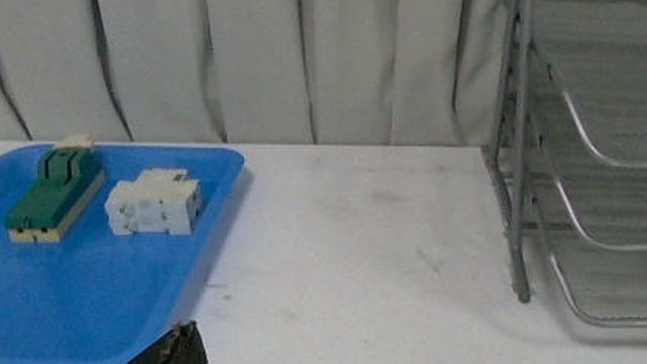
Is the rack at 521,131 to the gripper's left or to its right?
Right
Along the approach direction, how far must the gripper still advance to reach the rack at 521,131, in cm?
~39.5 centimeters
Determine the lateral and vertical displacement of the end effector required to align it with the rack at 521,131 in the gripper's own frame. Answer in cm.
Right by 10.2 centimeters, down by 13.8 centimeters
